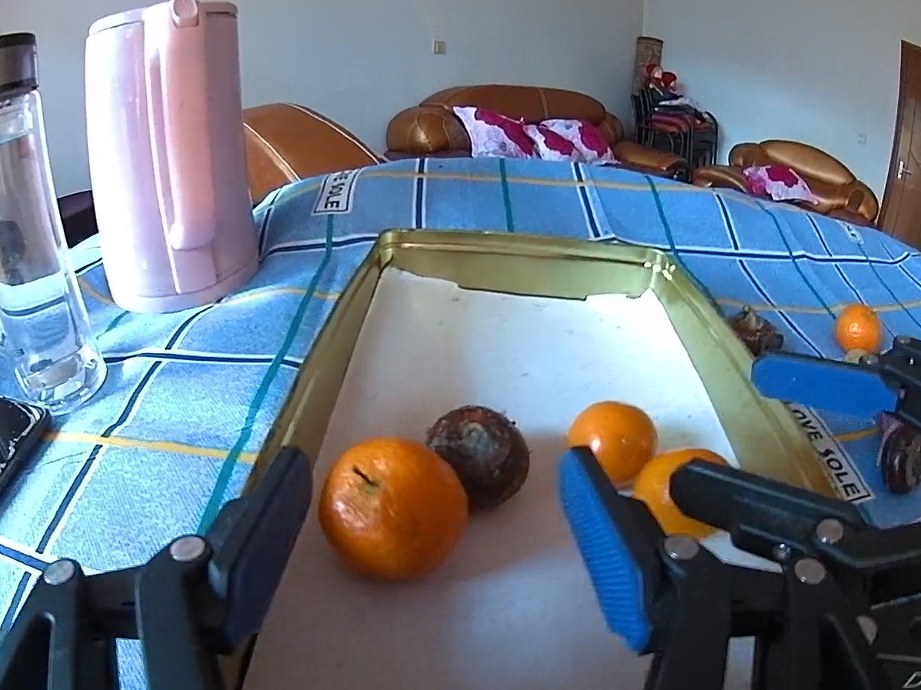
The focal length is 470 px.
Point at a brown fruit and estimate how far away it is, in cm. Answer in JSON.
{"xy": [478, 441], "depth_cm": 17.2}
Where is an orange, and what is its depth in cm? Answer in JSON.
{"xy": [393, 505], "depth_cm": 13.6}
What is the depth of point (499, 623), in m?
0.13
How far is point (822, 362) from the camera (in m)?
0.12
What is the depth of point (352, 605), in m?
0.13
